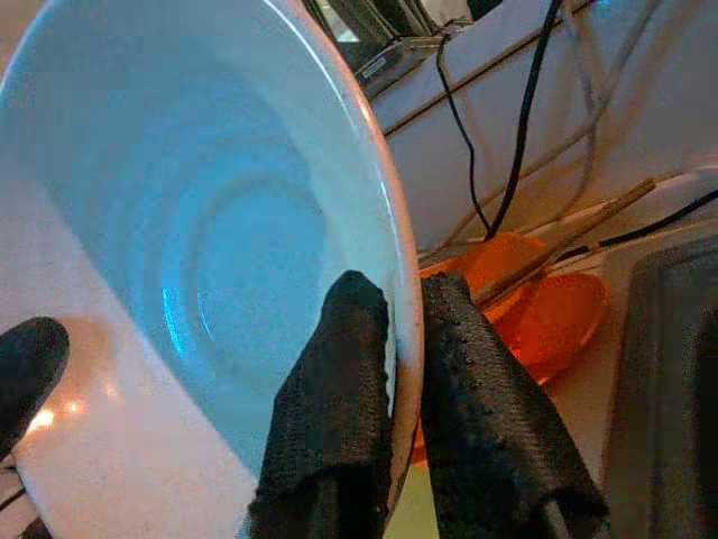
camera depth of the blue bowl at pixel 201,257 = 15.7 centimeters
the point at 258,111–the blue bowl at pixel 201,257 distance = 6.1 centimeters
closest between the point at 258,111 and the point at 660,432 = the point at 258,111
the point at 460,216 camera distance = 46.8 centimeters
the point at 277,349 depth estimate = 14.1 centimeters
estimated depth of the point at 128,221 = 16.1 centimeters
